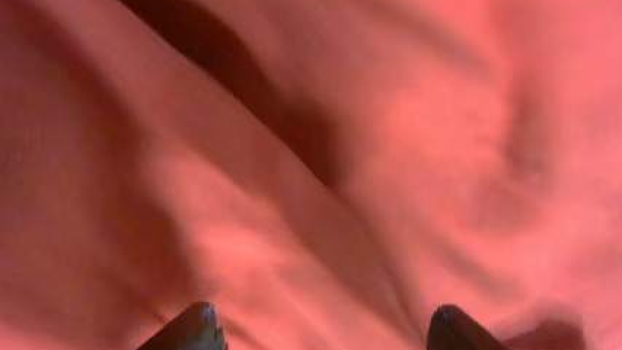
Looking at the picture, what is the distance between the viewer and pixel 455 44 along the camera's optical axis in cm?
12.3

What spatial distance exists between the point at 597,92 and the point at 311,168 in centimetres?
9.2

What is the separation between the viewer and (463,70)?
0.414 feet

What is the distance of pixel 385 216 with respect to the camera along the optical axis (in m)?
0.13

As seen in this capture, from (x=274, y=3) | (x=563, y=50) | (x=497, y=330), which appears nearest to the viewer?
(x=274, y=3)

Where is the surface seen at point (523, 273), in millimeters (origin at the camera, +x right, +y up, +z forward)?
(68, -31, 150)

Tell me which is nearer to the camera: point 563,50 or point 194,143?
point 194,143

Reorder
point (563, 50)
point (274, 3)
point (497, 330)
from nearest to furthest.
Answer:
point (274, 3) < point (563, 50) < point (497, 330)

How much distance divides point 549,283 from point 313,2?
0.12m

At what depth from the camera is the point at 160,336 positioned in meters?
0.08

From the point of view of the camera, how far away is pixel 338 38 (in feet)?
0.37

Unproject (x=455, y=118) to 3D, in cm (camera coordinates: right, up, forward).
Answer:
(4.0, 1.6, 13.0)

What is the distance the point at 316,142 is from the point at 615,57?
9.6 centimetres

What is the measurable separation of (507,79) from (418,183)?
39 millimetres

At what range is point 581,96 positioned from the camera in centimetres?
13.8

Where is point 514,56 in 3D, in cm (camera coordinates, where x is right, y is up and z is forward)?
(5.7, 3.3, 12.9)

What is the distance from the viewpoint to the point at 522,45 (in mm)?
129

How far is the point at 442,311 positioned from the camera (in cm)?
9.0

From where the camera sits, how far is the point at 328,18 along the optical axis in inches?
4.38

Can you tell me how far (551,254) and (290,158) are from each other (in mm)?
93

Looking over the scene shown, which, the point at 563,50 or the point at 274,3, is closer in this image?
the point at 274,3

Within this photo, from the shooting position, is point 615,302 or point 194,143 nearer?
point 194,143
